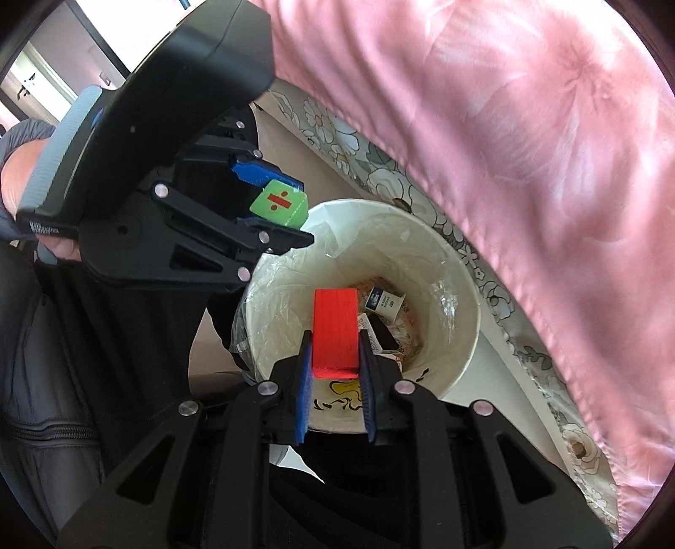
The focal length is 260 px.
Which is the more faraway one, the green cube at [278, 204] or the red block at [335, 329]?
The green cube
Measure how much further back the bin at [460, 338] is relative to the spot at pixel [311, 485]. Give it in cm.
Approximately 7.0 cm
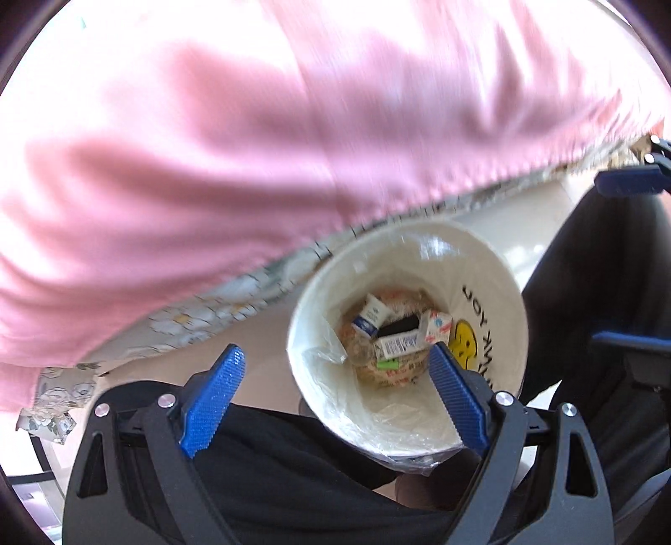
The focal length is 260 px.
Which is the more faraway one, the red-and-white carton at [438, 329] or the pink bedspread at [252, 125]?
The red-and-white carton
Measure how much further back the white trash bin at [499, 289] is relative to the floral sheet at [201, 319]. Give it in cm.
Approximately 3.6 cm
